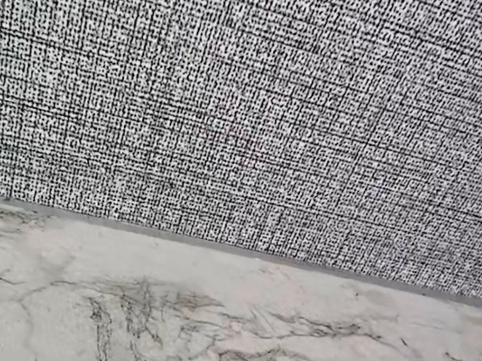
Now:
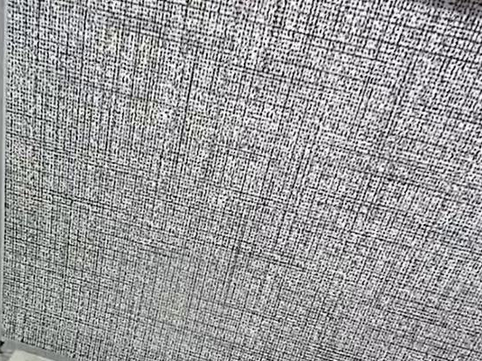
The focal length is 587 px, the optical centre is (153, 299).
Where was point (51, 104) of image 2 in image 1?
out of view
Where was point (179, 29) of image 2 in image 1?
out of view
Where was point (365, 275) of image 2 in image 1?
out of view
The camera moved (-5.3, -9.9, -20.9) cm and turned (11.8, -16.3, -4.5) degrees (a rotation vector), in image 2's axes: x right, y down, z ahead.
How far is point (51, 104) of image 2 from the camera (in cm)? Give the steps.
In image 1: out of view, so can't triangulate
Depth by eye ≈ 59.8 cm
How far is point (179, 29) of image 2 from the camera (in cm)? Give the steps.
In image 1: out of view, so can't triangulate
Depth by eye ≈ 53.5 cm
